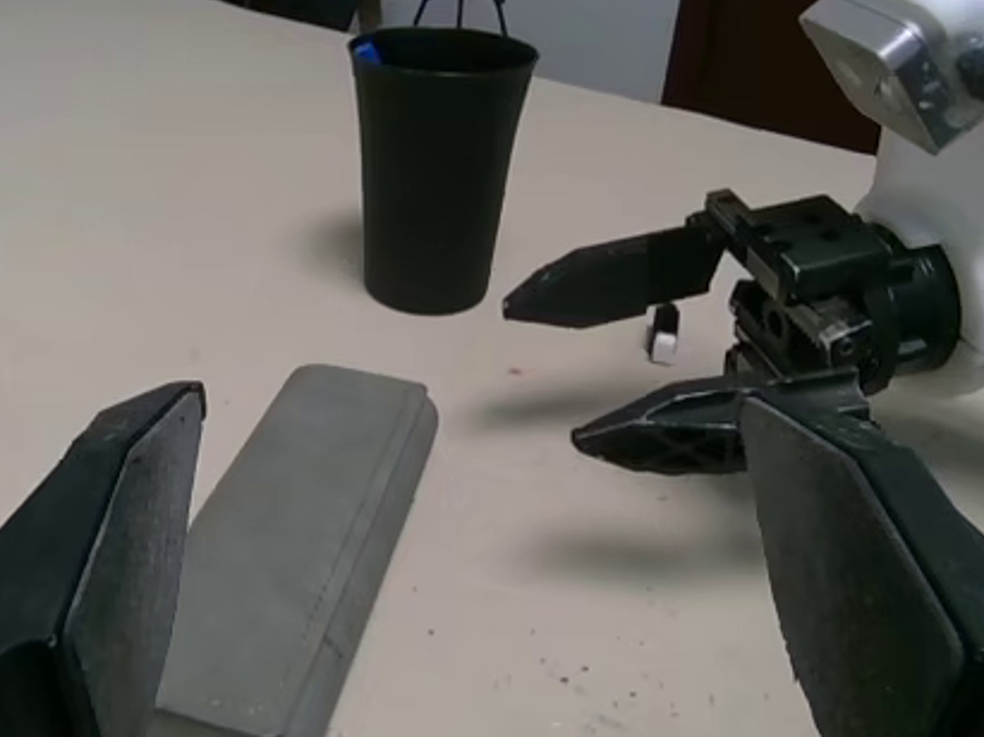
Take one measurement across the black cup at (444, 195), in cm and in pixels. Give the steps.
True span ≈ 13.1 cm
Edge pixels: (444, 29), (444, 312)
Span in pixels = 312 - 29 = 283 px
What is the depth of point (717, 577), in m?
0.293
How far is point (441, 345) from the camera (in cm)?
40.9
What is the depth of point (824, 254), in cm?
27.9
